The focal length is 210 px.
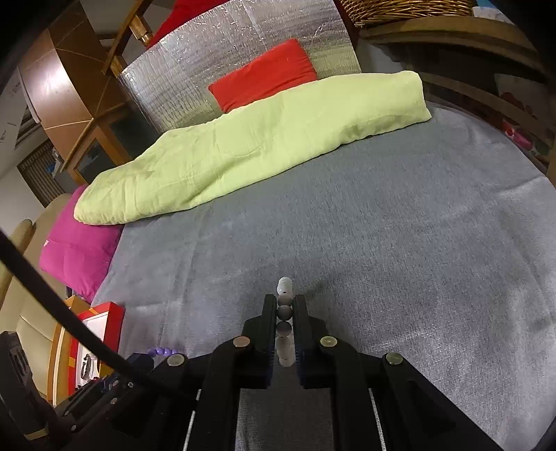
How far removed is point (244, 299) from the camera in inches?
8.47

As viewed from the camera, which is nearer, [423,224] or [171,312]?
[423,224]

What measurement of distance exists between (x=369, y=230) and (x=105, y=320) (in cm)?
43.4

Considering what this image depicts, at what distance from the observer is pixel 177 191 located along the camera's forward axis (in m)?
0.38

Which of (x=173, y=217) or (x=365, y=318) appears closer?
(x=365, y=318)

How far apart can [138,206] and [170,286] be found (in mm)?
233

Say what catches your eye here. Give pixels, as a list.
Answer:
- white bead bracelet (285, 314)

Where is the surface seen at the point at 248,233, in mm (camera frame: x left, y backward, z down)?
(44, -280, -14)

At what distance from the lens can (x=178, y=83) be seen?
25.62 inches

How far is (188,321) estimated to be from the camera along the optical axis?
0.747 ft

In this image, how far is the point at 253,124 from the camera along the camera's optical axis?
36.2cm

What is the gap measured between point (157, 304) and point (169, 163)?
283 millimetres

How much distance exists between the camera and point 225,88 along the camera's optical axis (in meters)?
0.67

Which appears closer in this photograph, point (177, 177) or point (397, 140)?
point (397, 140)

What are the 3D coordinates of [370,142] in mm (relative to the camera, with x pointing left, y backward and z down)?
(-151, -310, -173)

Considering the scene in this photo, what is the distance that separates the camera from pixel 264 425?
12.4 centimetres

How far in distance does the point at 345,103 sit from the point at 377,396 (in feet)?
1.27

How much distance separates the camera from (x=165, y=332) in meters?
0.23
